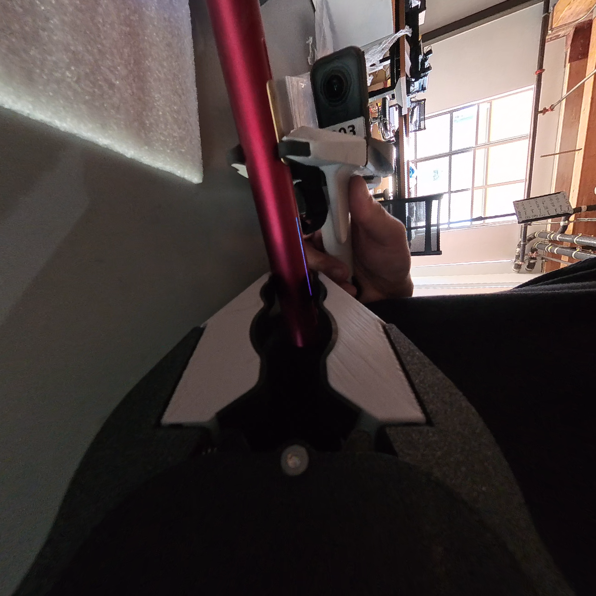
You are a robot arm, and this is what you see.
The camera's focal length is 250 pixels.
**Question:** From where this photo was taken, how far away is the white foam sheet at (97,80)?
**Answer:** I'd say 0.09 m.

**Question:** From where this photo was taken, how far away is the red metal screwdriver at (258,129)?
**Answer:** I'd say 0.11 m.

**Question:** From where this photo was taken, how far away is the dark sleeve at (483,371)?
**Answer:** I'd say 0.18 m.

**Question:** From where this photo was taken, how far away is the spot at pixel (506,146)?
**Answer:** I'd say 4.79 m.

**Question:** From where this photo was taken, how far away is the spot at pixel (175,156)?
**Answer:** I'd say 0.12 m.

**Question:** From where this photo was taken, how far away is the spot at pixel (76,68)?
**Answer:** I'd say 0.09 m.

**Question:** Can you estimate how far the white foam sheet at (97,80) is from the dark sleeve at (483,371)?
**Answer:** It's about 0.26 m.

**Question:** Please identify which of the spot at pixel (426,251) and the spot at pixel (471,37) is nearest the camera.
**Answer:** I'd say the spot at pixel (426,251).

